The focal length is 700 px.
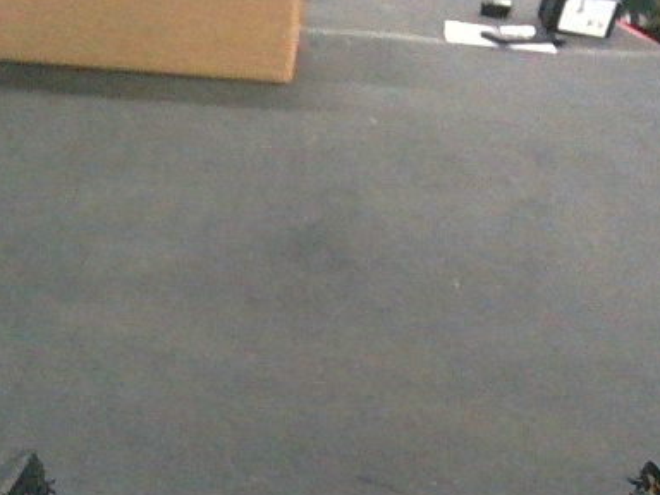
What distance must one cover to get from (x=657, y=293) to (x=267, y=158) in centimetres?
43.2

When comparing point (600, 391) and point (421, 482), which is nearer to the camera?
point (421, 482)

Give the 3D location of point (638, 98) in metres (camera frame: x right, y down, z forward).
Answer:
(0.487, -0.233, 1.168)

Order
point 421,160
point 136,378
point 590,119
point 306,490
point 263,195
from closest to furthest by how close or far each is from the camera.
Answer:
point 306,490, point 136,378, point 263,195, point 421,160, point 590,119

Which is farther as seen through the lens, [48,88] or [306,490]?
[48,88]

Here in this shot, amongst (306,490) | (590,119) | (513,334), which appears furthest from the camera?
(590,119)

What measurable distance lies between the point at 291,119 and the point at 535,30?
0.825 metres

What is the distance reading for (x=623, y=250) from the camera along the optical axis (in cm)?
70.0

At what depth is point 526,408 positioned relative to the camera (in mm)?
473

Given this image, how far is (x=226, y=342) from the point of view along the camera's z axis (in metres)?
0.502

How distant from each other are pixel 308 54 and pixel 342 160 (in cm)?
46.2

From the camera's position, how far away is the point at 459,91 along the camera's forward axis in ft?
3.655

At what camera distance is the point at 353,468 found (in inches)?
15.97

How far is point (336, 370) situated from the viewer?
486mm

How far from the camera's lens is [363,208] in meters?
0.724

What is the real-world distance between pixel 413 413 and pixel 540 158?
0.537m

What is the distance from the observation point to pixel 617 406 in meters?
0.483

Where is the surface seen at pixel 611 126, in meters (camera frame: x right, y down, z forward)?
(0.399, -0.170, 1.043)

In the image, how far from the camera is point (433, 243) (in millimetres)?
672

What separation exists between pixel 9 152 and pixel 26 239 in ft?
0.695

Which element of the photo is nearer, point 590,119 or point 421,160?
point 421,160

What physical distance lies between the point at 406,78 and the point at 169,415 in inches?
33.30

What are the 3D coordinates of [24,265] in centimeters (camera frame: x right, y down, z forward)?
(-25.7, 1.5, 57.1)
